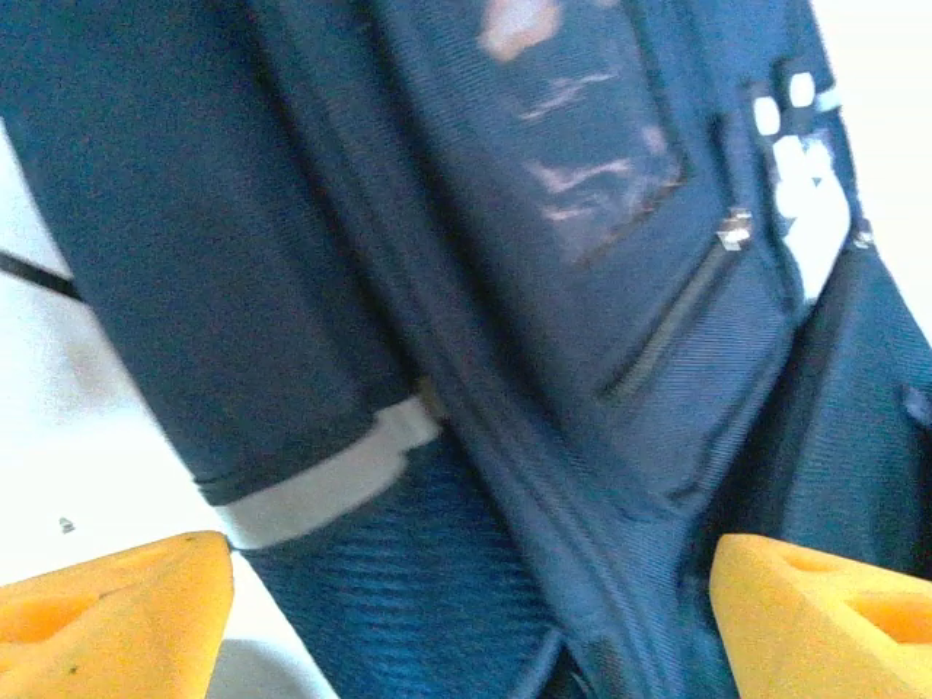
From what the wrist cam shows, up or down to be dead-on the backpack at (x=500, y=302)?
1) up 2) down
1

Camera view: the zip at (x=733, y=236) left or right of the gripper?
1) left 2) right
2

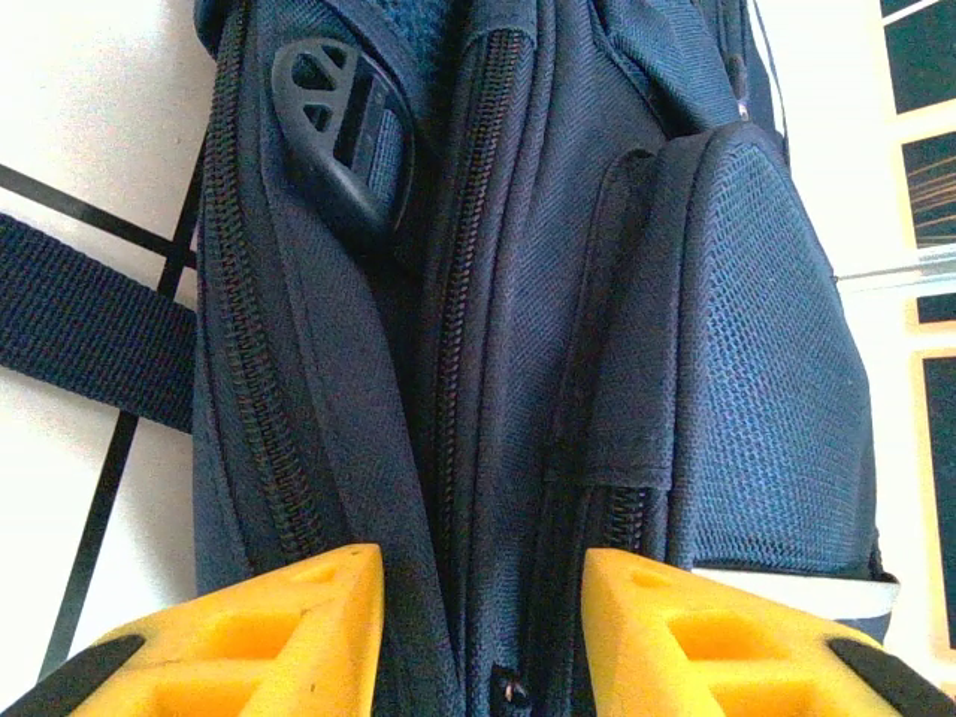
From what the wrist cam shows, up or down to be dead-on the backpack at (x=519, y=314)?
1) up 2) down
1

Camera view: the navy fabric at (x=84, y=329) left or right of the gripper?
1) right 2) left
2

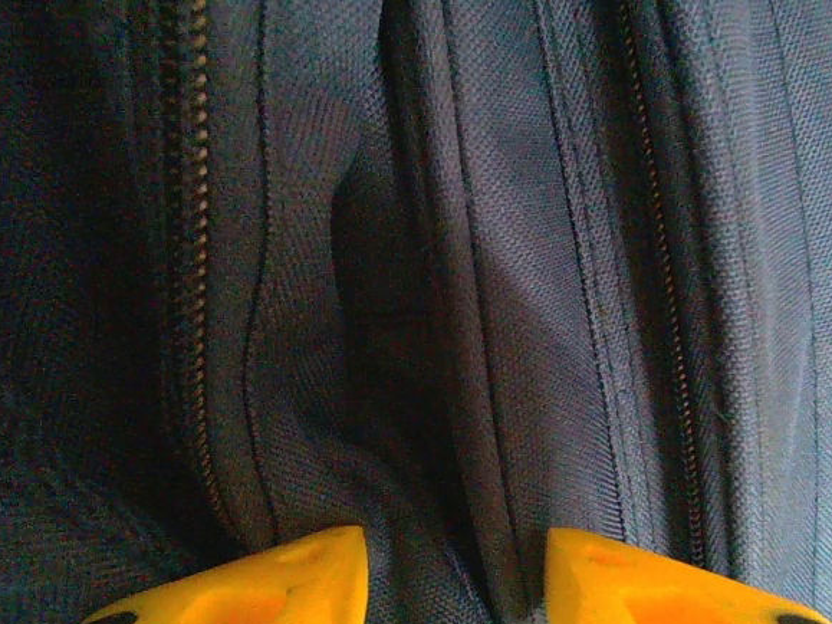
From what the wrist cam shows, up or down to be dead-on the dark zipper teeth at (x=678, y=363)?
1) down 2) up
2

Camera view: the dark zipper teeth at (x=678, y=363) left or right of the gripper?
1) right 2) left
1

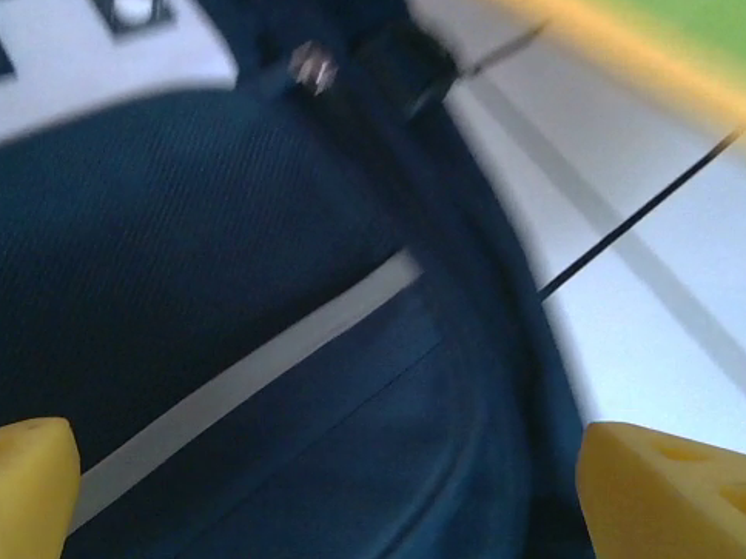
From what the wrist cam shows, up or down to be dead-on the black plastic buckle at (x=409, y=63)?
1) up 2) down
1

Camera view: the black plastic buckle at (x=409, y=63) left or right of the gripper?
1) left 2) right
2

